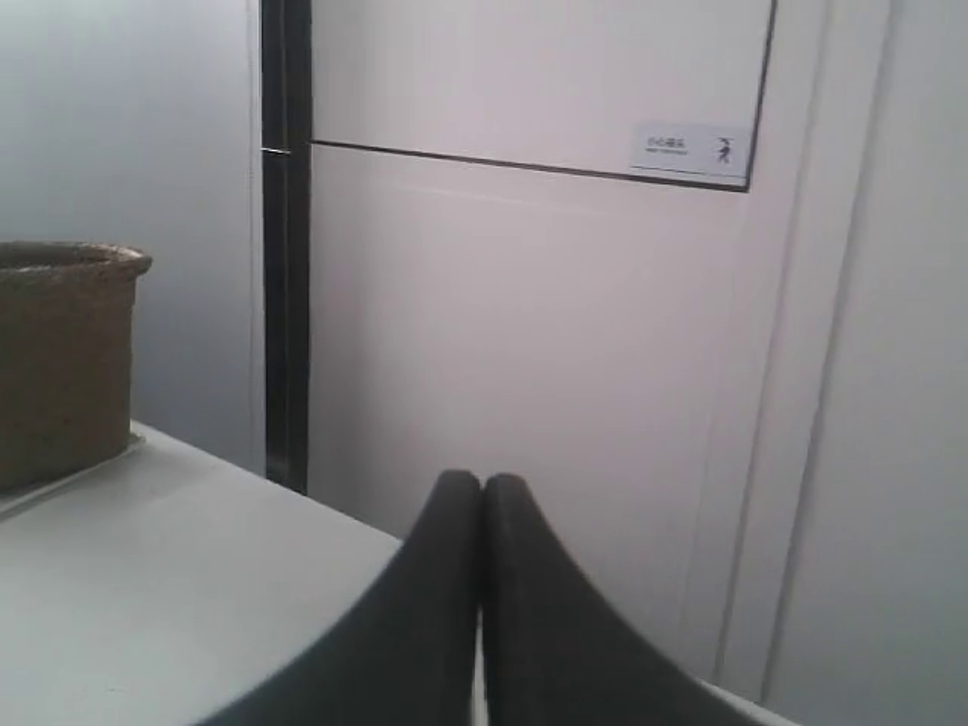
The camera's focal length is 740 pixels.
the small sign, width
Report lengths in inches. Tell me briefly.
It's about 2.8 inches across.
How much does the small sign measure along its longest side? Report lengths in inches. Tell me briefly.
Roughly 6.0 inches at its longest.
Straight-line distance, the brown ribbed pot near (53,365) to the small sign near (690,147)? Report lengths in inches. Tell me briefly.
About 31.4 inches, straight-line.
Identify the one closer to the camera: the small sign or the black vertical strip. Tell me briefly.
Should be the small sign.
